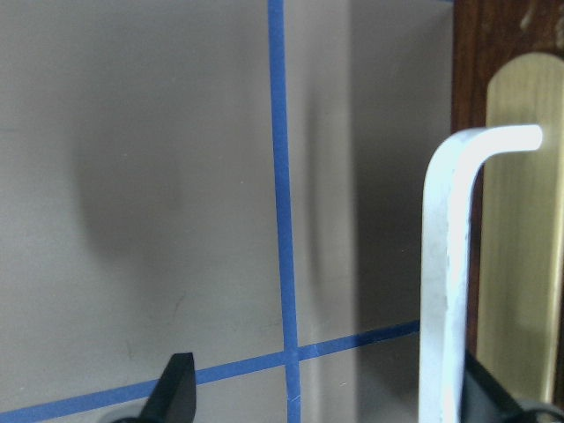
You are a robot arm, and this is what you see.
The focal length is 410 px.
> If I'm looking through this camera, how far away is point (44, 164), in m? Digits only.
0.217
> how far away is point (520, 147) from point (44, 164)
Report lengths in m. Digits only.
0.221
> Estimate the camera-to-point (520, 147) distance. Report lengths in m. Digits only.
0.137
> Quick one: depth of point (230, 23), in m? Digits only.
0.237
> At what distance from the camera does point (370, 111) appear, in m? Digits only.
0.278
